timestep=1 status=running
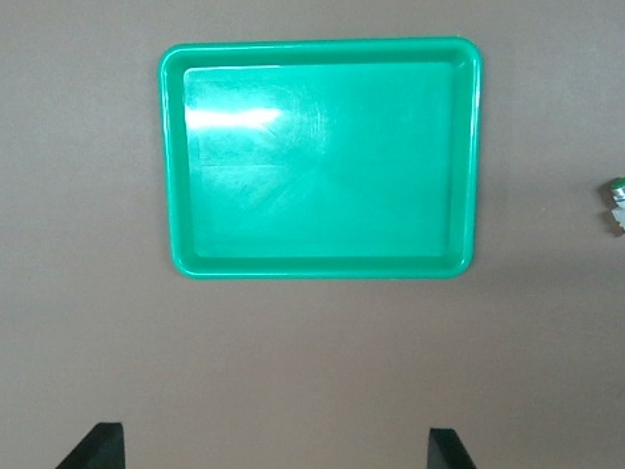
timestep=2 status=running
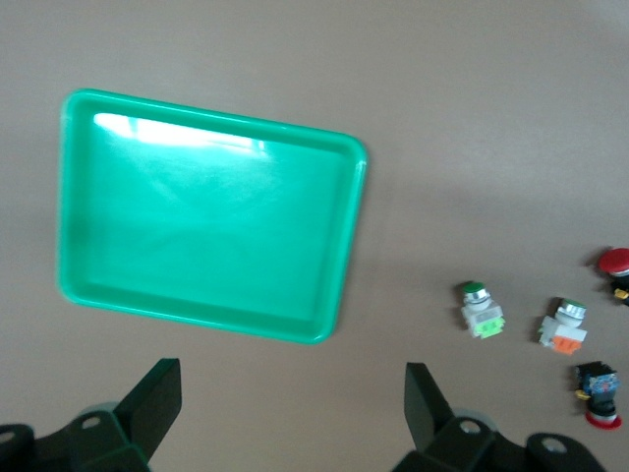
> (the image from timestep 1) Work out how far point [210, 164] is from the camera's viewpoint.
58.8 cm
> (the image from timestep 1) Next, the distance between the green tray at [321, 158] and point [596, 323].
37.9 cm
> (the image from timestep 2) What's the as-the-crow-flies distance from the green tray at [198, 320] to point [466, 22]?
46.0 cm
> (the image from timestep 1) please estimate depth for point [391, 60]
55.9 cm
